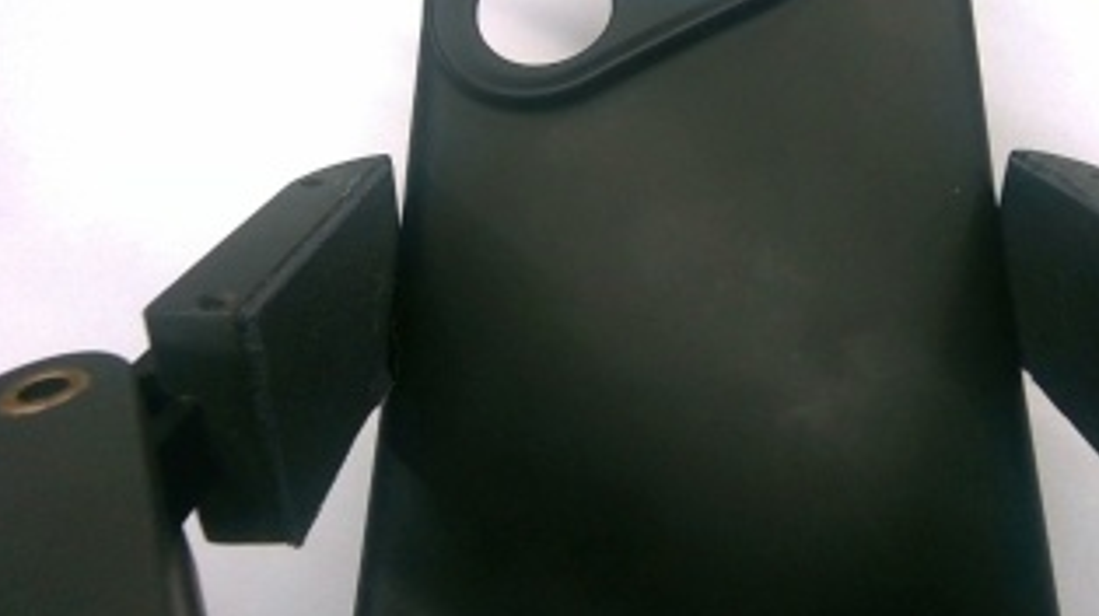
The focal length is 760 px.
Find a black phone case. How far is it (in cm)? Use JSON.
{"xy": [708, 432], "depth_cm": 9.0}
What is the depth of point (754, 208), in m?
0.098
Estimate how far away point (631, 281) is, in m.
0.095
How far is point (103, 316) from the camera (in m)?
0.153
